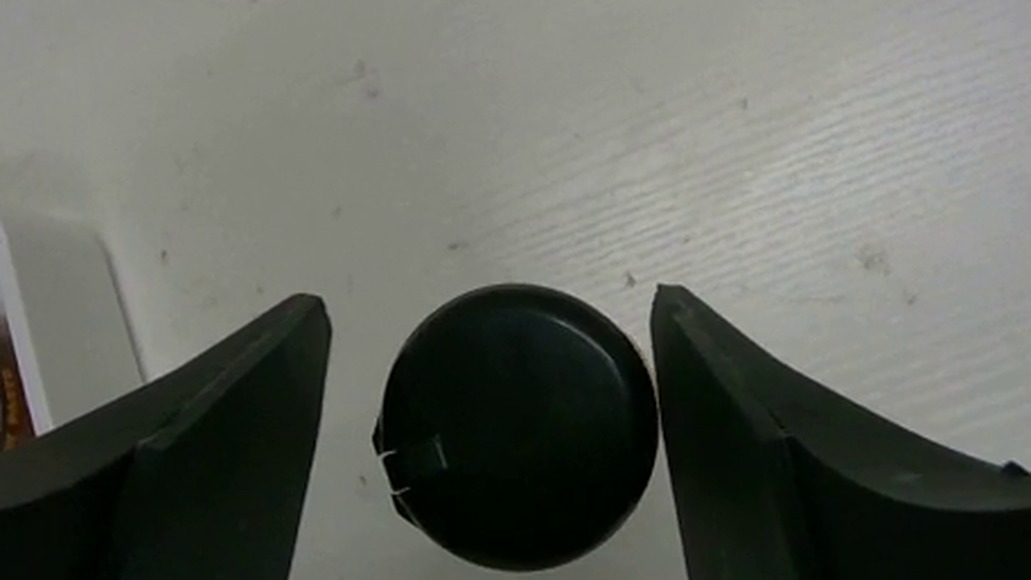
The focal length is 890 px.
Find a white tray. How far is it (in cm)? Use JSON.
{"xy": [14, 260], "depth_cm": 21.2}
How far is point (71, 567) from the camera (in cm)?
6.5
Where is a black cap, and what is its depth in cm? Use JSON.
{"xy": [517, 436], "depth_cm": 12.4}
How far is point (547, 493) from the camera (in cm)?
12.2
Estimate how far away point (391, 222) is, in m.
0.244
